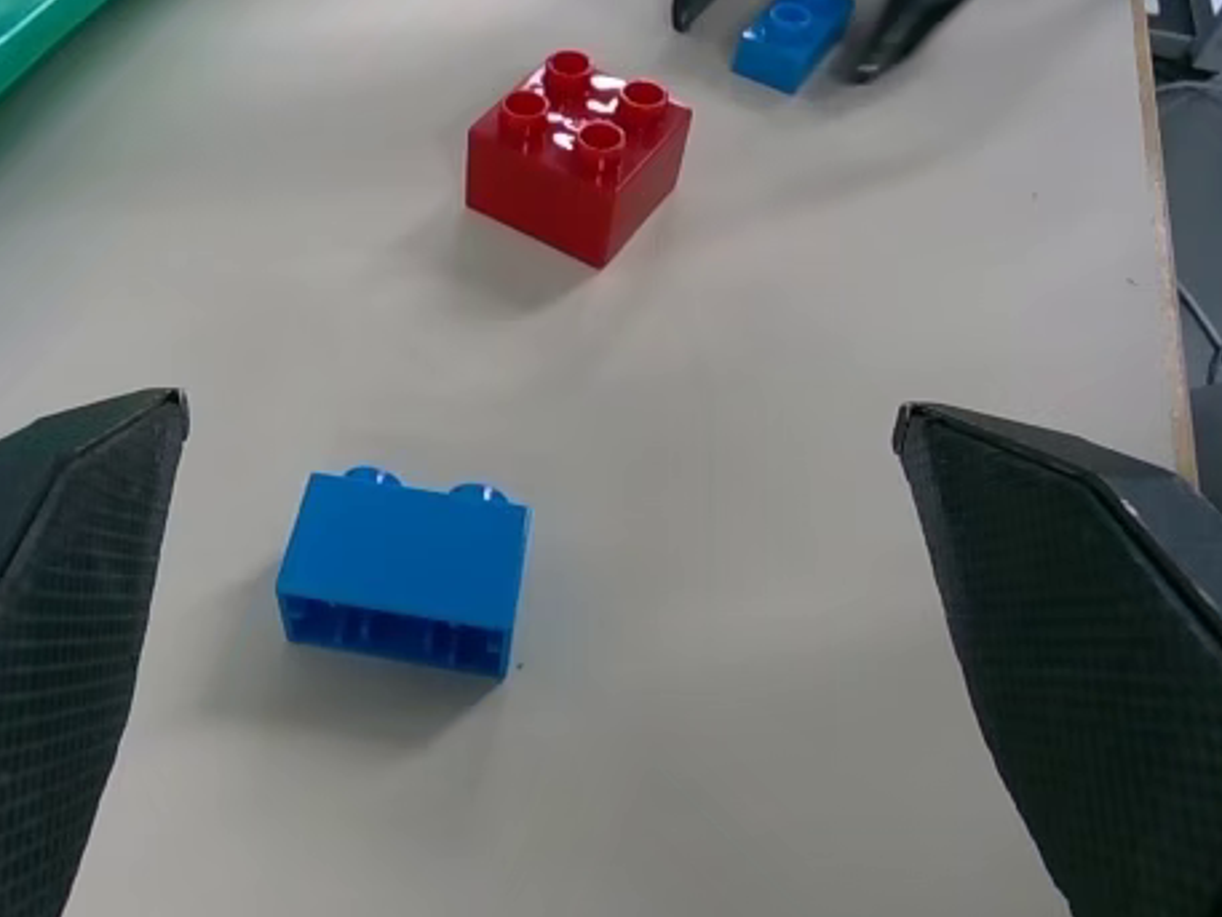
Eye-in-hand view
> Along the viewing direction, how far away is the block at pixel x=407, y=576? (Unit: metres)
0.140 metres
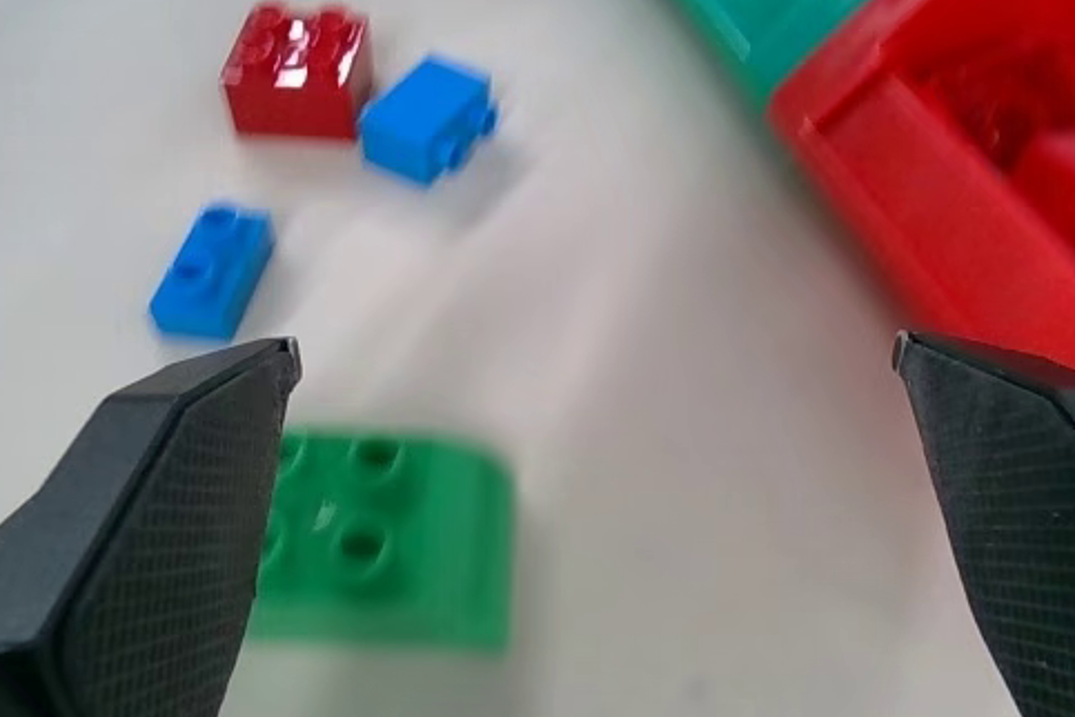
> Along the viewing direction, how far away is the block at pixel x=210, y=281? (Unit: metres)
0.177 metres
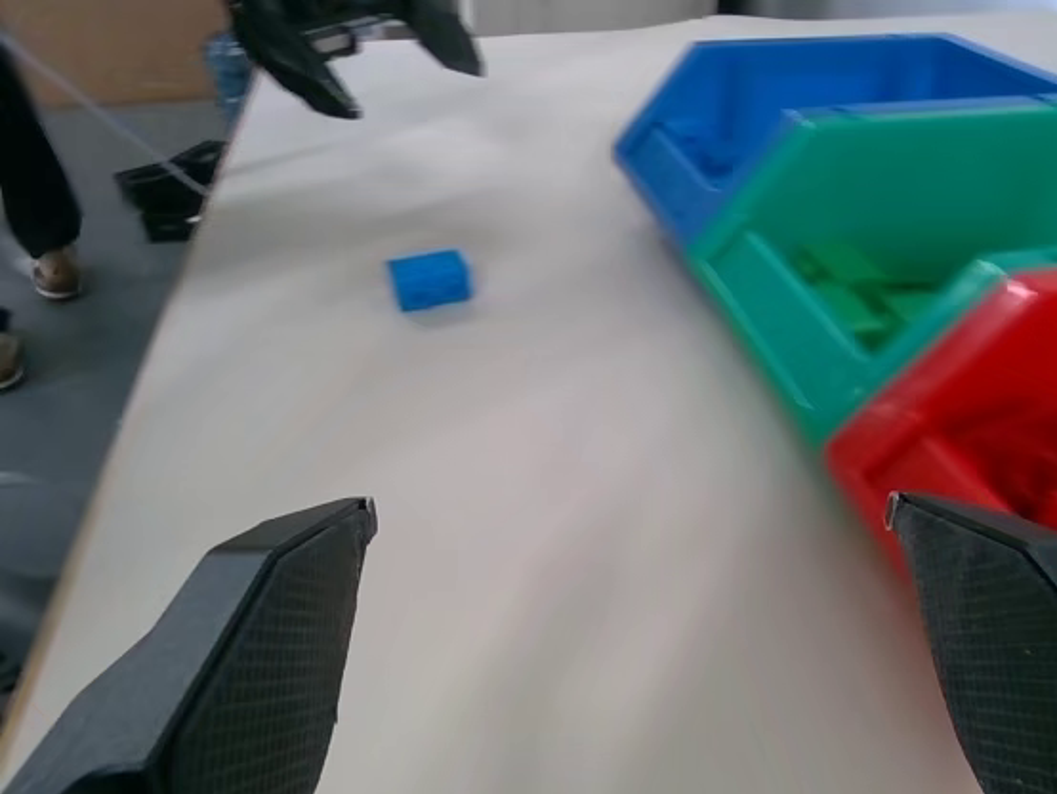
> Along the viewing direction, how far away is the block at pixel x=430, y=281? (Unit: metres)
0.304 metres
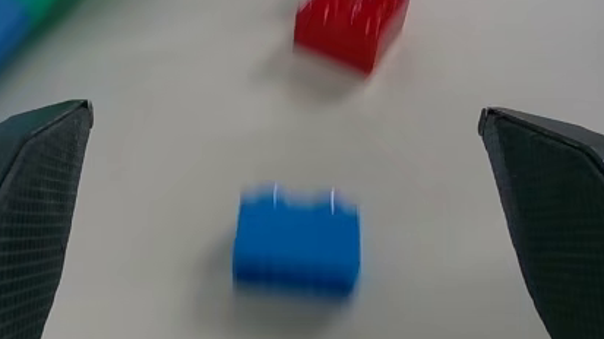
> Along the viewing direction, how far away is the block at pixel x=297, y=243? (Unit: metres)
0.147 metres
